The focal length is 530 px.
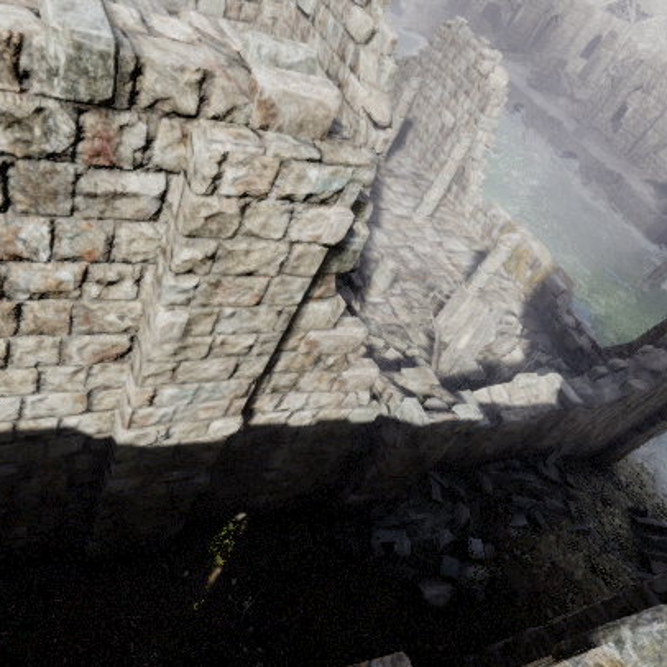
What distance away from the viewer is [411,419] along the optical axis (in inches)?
319

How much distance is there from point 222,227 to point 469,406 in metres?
6.12

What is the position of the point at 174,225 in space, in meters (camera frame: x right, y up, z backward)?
(-1.17, 0.78, -3.81)

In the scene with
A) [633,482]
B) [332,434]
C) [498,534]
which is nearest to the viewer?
[332,434]

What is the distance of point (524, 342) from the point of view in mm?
15100

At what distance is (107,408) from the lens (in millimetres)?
5384

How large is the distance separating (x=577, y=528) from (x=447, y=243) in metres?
10.2

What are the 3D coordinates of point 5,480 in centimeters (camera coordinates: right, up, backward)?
(-374, -168, -569)

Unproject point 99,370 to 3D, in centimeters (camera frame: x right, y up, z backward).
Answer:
(-226, -36, -490)

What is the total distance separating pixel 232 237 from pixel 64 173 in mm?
1182

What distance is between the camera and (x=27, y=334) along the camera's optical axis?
4235mm

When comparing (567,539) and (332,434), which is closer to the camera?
(332,434)

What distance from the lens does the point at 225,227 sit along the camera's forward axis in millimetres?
3824

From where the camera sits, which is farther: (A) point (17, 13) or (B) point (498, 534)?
(B) point (498, 534)

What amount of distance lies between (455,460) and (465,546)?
169cm

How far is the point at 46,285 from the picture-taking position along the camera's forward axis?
394 centimetres

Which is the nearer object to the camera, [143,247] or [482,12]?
[143,247]

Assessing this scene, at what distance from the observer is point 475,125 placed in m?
20.3

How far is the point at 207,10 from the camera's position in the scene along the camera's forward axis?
468 inches

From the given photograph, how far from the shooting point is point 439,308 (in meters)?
16.0

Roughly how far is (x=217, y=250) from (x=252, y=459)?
176 inches

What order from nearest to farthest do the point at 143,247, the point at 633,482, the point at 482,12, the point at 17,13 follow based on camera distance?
the point at 17,13 < the point at 143,247 < the point at 633,482 < the point at 482,12

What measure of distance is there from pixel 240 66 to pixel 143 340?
92.4 inches
